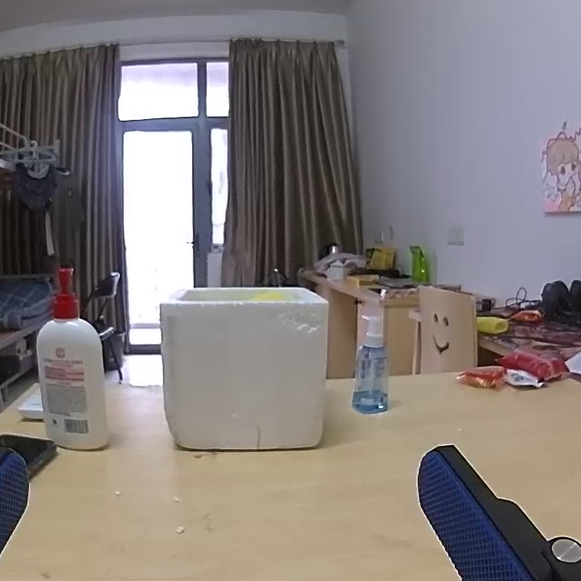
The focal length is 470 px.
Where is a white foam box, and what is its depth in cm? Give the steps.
Pixel: (241, 353)
Edges: (163, 369), (325, 368)
Span in pixels = √((325 − 163)² + (369 − 368)²) = 162 px
Physical span ≈ 16.7 cm
Distance = focal length × physical span ÷ span in pixels = 470 × 16.7 ÷ 162 = 48.5 cm
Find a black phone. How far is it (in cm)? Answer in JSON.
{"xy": [36, 450], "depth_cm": 45.6}
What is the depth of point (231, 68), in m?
3.681
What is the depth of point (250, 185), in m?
3.797
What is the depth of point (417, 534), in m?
0.321
